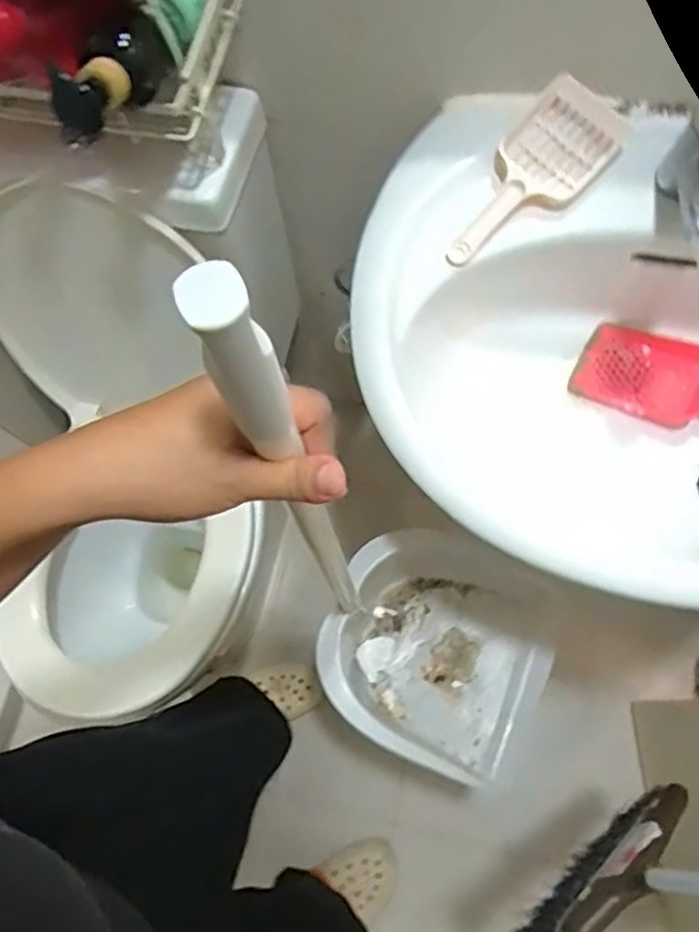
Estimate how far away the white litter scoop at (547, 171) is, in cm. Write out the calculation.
Opposite edges: (596, 95), (456, 267)
Real span: about 20.5 cm
Span in pixels = sqrt((596 - 456)^2 + (267 - 95)^2) = 222 px
Focal length: about 650 px
Distance = focal length * real span / span in pixels = 650 * 20.5 / 222 = 60.0 cm
